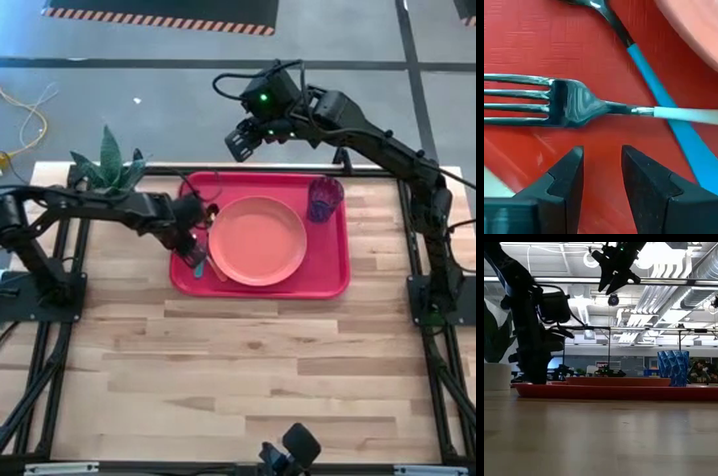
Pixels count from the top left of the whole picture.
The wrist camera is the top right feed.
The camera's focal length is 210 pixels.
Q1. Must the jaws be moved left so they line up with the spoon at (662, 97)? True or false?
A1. false

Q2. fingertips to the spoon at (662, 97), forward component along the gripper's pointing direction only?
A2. 0.7in

